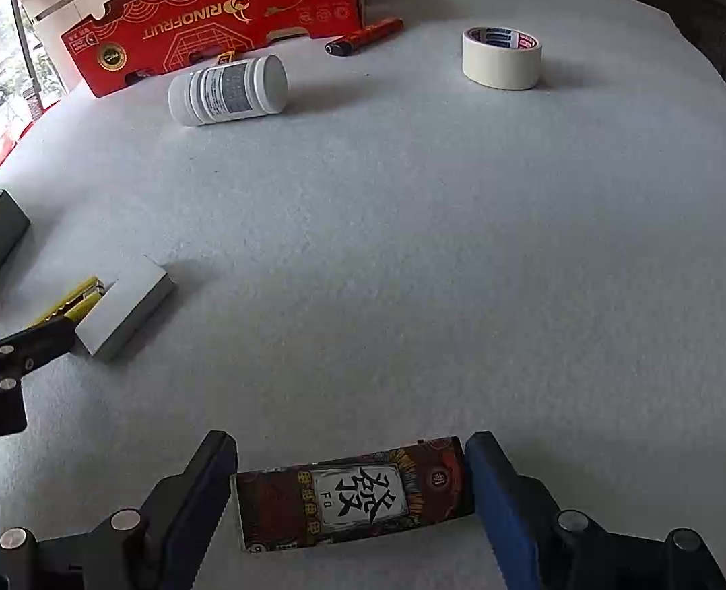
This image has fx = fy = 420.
(1) Can you tell if the surface at (584, 353) is more than 3 inches away from the camera? (Y/N)
Solution: Y
(2) The surface at (344, 416) and the surface at (450, 192): which of them is farther from the lens? Answer in a sentence.
Solution: The surface at (450, 192) lies farther out.
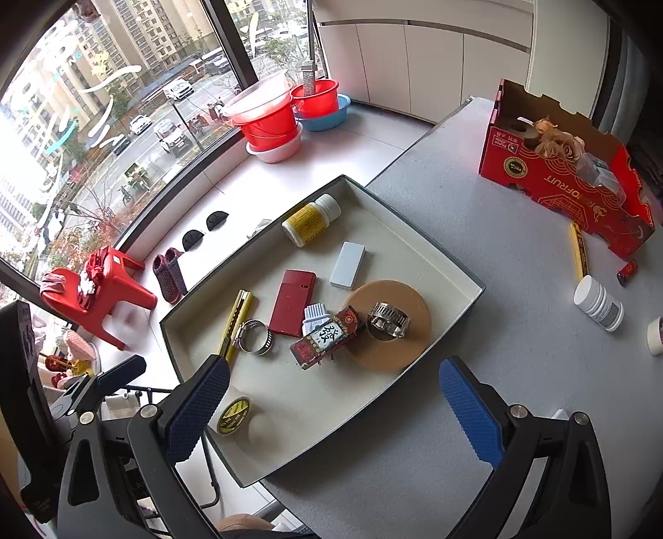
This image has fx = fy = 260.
(3) Can you tell if the surface at (269, 161) is more than 90 inches away from the camera? (Y/N)
Solution: N
(4) The surface at (378, 299) and the surface at (160, 109): which of them is farther from the lens? Answer in a sentence.
Solution: The surface at (160, 109) lies farther out.
